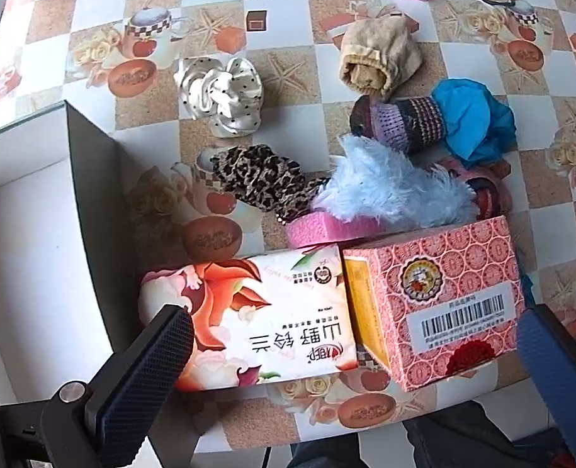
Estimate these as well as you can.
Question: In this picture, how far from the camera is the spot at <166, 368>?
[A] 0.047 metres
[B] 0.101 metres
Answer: B

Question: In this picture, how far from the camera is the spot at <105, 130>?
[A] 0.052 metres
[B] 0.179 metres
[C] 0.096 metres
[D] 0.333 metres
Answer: D

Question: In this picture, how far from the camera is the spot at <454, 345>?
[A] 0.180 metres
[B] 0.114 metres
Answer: A

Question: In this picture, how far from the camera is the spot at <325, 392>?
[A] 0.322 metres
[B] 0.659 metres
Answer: A

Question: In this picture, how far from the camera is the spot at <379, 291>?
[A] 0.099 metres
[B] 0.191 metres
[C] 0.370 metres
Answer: B

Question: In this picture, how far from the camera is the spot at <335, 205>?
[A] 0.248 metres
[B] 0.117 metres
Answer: A

